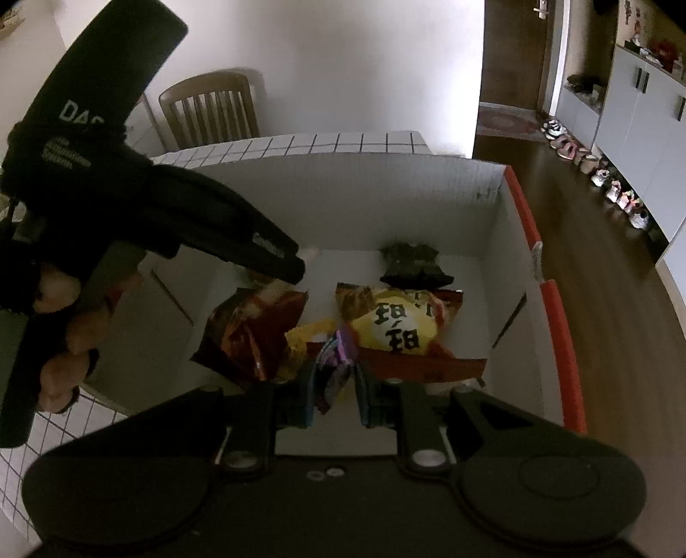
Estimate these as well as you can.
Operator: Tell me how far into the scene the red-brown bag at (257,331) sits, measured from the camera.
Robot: About 0.221 m
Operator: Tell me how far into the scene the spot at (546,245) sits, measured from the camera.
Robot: About 1.291 m
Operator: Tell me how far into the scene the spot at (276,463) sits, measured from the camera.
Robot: About 0.055 m
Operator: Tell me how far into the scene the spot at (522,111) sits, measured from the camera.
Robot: About 2.166 m
